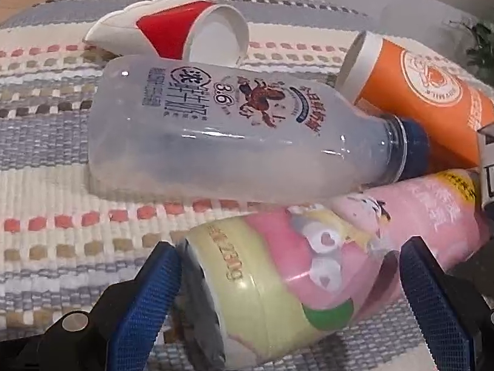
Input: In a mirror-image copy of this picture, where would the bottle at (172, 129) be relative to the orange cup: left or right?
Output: Right
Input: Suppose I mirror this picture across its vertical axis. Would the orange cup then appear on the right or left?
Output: Left
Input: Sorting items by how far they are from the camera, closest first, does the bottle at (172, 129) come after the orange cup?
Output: No
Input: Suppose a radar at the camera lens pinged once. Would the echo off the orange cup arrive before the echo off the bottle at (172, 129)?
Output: No
